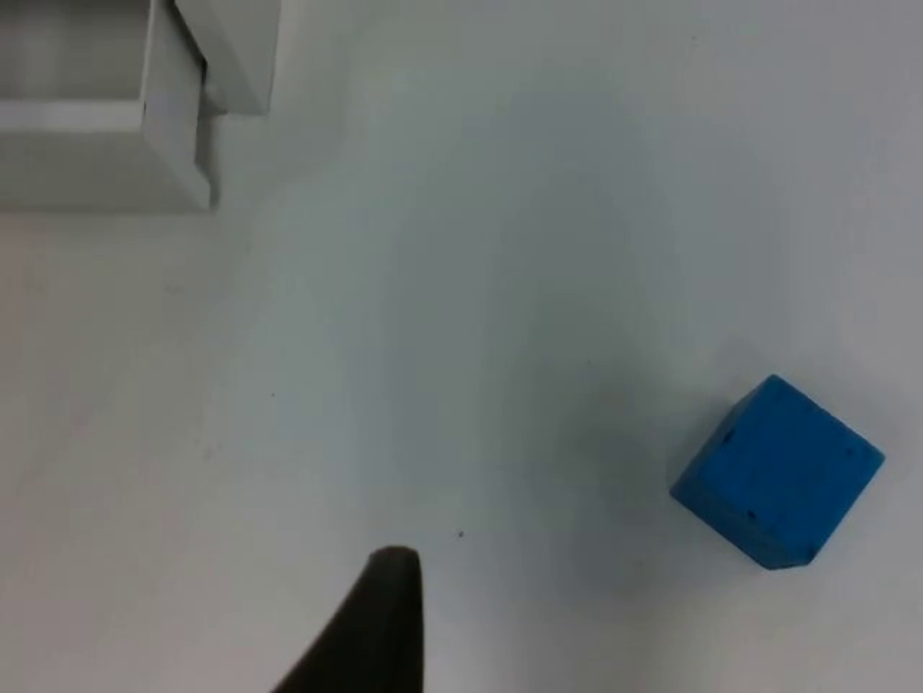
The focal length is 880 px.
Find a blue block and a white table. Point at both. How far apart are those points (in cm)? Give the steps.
Blue block: pixel (779, 468), depth: about 30.9 cm
White table: pixel (505, 289), depth: about 38.7 cm
Offset in the image plane: about 11.5 cm
Depth offset = 38.7 - 30.9 = 7.8 cm
Total distance = sqrt(offset in the image plane^2 + depth offset^2) = sqrt(11.5^2 + 7.8^2) = 13.9 cm
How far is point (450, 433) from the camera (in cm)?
37.0
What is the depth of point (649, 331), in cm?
37.9
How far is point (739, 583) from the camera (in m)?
0.350
